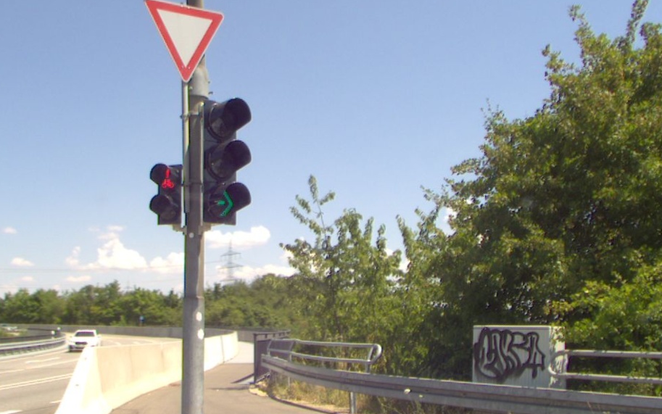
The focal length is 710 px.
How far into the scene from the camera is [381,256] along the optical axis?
1586 cm

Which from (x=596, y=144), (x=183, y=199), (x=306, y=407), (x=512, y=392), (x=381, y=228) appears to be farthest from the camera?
(x=381, y=228)

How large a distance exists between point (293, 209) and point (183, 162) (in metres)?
10.4

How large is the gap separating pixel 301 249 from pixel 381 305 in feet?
7.65

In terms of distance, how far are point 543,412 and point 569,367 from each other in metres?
0.58

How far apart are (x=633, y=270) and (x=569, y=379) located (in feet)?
6.59

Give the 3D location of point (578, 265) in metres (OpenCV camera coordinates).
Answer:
(3.30, 0.78, 9.91)

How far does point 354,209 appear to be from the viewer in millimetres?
17267

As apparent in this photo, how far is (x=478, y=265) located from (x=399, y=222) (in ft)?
22.8

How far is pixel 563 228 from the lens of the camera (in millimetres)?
9971

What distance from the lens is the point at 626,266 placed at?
9.48 meters

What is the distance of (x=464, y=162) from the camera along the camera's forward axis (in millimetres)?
11041

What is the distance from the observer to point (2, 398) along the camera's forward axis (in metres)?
15.2

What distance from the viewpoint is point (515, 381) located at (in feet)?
29.1

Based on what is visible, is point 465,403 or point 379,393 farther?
point 379,393

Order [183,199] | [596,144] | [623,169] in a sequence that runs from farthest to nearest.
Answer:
[596,144] → [623,169] → [183,199]

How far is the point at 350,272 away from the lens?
54.9 ft

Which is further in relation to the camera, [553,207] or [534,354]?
[553,207]

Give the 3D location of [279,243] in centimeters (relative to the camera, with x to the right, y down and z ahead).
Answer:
(-123, 84, 1686)

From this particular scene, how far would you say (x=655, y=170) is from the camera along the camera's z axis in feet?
30.7

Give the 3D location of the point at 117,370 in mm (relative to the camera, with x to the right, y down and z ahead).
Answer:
(-4233, 3078, 13559)

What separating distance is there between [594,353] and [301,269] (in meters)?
9.19
